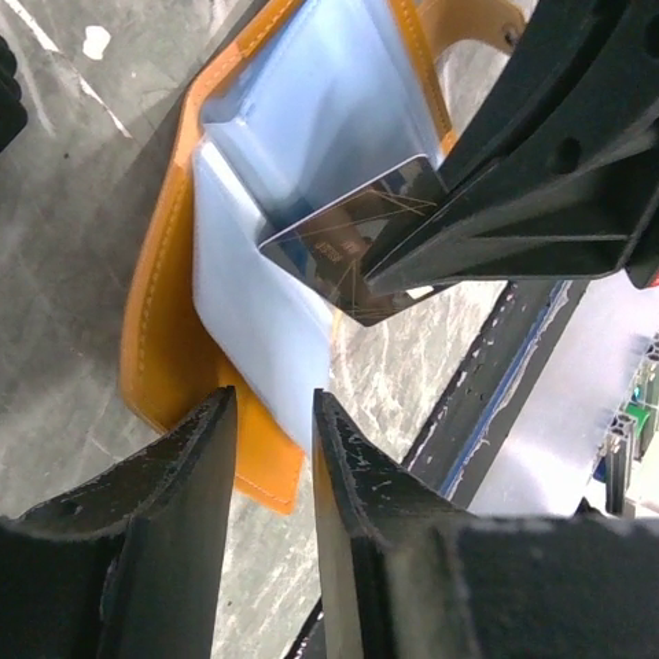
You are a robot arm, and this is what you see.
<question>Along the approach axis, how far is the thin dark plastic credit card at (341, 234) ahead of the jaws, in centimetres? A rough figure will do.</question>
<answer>5</answer>
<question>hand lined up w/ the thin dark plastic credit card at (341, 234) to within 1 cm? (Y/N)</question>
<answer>N</answer>
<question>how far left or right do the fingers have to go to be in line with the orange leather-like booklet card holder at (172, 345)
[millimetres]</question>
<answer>left 23</answer>
